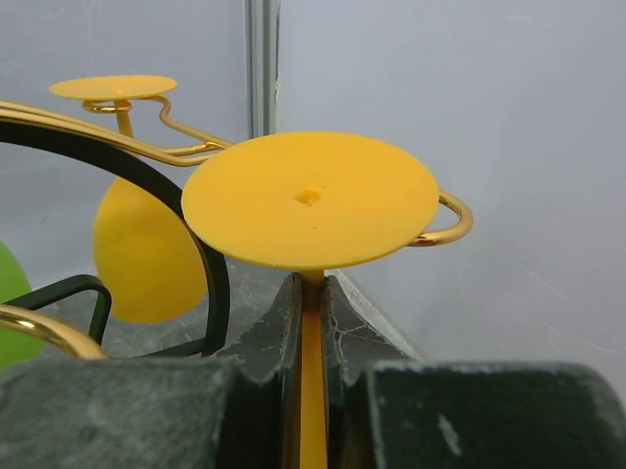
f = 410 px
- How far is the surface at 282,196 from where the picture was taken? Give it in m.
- 0.119 m
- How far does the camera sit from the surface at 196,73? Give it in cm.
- 50.7 cm
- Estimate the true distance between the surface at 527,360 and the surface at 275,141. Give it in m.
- 0.249 m
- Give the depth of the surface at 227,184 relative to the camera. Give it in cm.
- 12.4 cm
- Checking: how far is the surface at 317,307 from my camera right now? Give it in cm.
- 10.8 cm
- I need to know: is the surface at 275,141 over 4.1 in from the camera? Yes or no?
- yes
